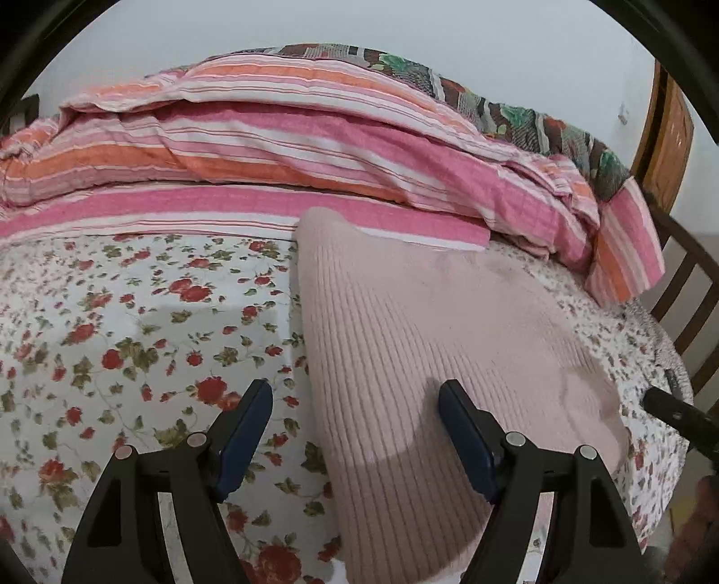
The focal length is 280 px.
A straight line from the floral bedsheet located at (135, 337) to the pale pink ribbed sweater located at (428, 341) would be 7.6 inches long.
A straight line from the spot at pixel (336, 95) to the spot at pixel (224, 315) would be 11.5 inches long.
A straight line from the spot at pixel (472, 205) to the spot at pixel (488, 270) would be 7.4 inches long.
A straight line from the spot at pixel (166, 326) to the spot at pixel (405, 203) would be 13.7 inches long.
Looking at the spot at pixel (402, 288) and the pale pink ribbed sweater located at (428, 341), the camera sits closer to the pale pink ribbed sweater located at (428, 341).
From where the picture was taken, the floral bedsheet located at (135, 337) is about 5.8 inches away.
